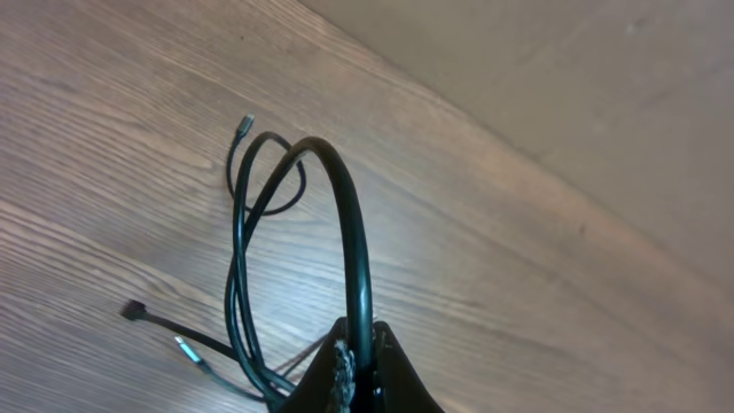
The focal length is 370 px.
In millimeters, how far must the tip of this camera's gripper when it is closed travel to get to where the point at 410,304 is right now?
372

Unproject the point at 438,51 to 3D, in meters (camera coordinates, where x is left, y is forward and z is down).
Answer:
(-0.093, 0.490, -0.205)

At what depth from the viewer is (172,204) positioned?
0.382 m

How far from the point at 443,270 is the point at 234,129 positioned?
1.012 feet

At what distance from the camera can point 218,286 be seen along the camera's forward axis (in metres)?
0.379

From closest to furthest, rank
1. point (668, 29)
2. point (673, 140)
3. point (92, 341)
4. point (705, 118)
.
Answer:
point (92, 341) → point (668, 29) → point (705, 118) → point (673, 140)

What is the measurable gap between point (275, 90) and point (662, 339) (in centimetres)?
71.4

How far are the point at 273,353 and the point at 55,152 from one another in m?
0.290

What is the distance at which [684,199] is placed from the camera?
0.551 m

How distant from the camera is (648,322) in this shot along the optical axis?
1.978 feet

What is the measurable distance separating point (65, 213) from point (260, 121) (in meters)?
0.212

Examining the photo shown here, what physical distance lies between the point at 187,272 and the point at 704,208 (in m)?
0.707

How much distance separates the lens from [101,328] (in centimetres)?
33.5

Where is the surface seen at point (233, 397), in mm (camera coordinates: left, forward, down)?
(131, 360, 185)

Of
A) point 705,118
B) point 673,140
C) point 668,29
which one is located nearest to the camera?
point 668,29

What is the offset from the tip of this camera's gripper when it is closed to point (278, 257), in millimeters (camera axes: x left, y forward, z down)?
(98, 314, 22)

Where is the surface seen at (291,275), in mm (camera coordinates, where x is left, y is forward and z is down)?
(84, 410, 76)

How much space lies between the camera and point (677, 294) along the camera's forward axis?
648mm

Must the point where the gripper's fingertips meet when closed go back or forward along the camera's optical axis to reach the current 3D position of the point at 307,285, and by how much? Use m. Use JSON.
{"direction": "forward", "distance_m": 0.318}

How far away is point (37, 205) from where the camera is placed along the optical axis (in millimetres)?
339

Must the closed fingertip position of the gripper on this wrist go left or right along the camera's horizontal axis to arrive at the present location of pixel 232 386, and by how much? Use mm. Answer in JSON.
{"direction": "left", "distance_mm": 132}

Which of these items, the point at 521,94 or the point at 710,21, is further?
the point at 521,94

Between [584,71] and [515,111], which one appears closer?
[584,71]

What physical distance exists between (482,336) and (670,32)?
1.284 ft

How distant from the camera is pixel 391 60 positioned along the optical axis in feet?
1.745

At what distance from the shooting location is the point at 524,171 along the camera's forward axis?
581 mm

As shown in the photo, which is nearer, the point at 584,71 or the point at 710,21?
the point at 710,21
